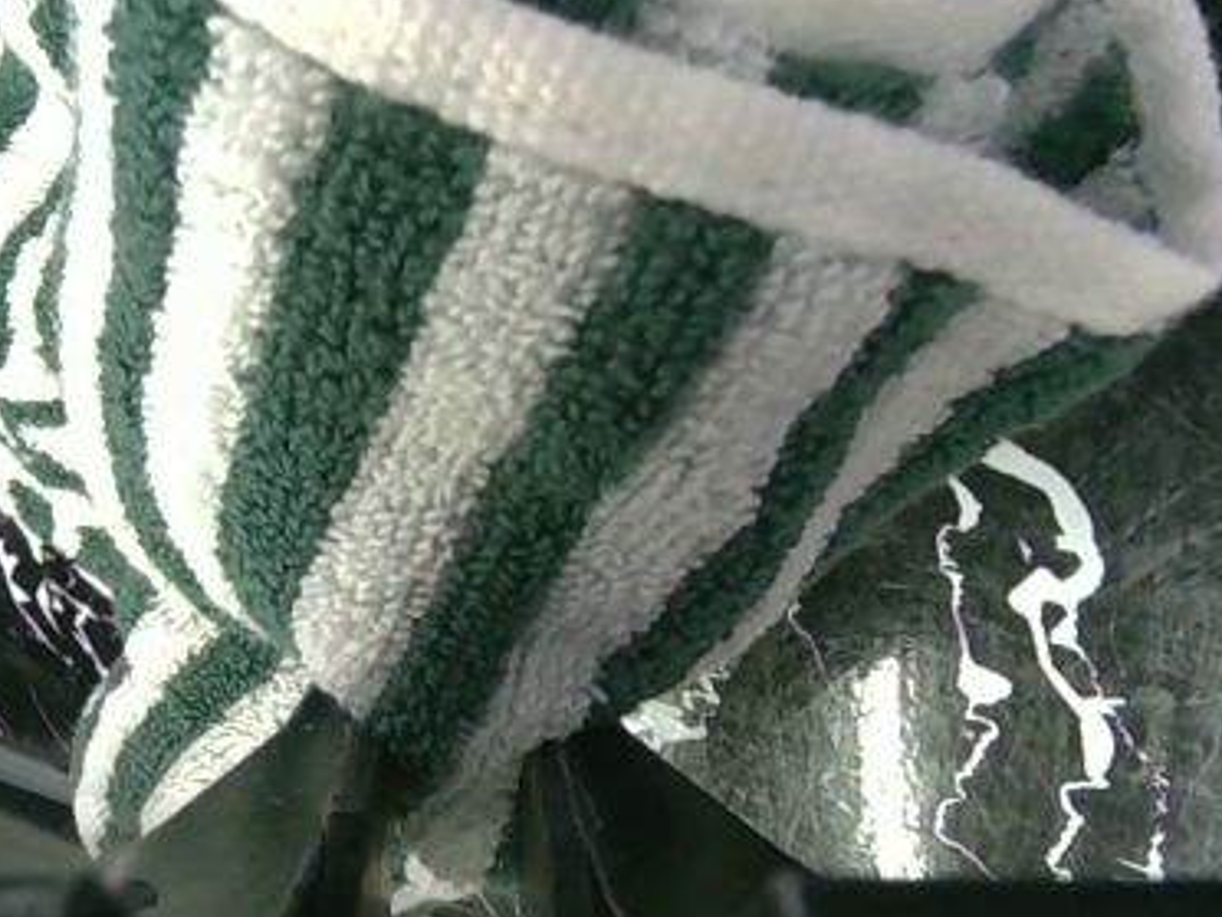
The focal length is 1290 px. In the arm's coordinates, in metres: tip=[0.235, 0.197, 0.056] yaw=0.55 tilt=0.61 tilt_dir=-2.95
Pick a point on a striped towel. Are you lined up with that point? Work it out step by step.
Striped towel: pixel (448, 169)
Where the gripper would land if lowered vertically: (647, 444)
Offset right in the image: about 0.018 m (measured parallel to the ground, though from here the point appears left of the landing spot)
Offset up in the image: about 0.075 m
Image right, in the arm's axes = (cos(yaw), sin(yaw)) = (cos(0.55), sin(0.55)) = (0.853, 0.523)
Image up, in the arm's axes = (-sin(yaw), cos(yaw)) = (-0.523, 0.853)
Move = offset right * image right + offset up * image up = 0.018 * (0.853, 0.523) + 0.075 * (-0.523, 0.853) = (-0.024, 0.073) m
New position = tip + move = (0.235, 0.197) + (-0.024, 0.073) = (0.211, 0.270) m
Length of the move = sqrt((-0.024)^2 + 0.073^2) = 0.077 m
Lined up (within 0.02 m)? 0.077 >= 0.02, so no
